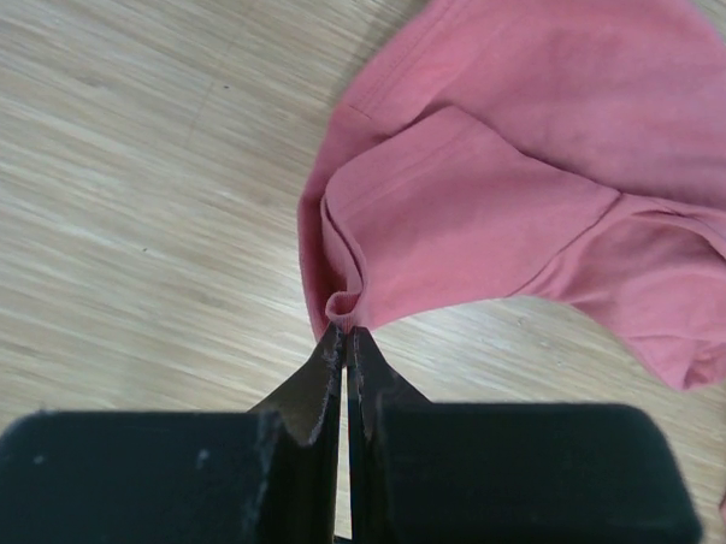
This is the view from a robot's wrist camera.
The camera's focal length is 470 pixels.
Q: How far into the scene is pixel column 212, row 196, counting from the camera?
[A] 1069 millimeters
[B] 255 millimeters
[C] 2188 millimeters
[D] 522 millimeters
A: [B]
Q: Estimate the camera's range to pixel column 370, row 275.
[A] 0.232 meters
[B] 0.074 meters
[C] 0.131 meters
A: [A]
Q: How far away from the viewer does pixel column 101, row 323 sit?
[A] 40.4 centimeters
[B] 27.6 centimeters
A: [B]
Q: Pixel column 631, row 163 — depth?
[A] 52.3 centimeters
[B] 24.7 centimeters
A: [B]
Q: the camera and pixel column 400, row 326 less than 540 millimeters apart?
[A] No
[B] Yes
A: [B]
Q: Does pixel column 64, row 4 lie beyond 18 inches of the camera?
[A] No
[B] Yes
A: [A]
